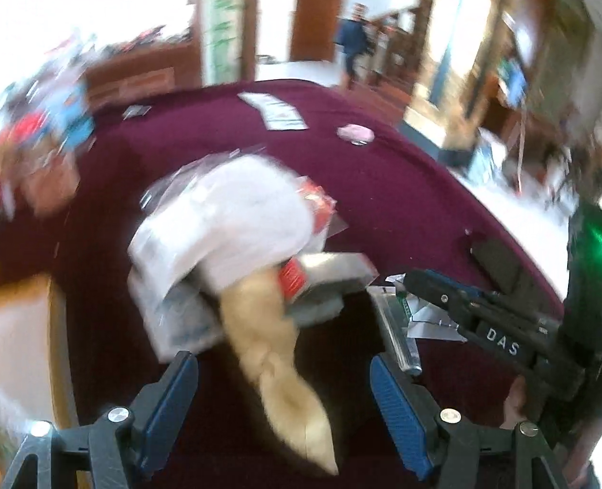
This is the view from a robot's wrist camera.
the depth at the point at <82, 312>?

214 millimetres

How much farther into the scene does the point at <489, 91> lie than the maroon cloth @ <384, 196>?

1326 millimetres

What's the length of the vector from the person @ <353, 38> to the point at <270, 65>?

1808 millimetres

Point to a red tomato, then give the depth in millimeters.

I can't see the red tomato here.

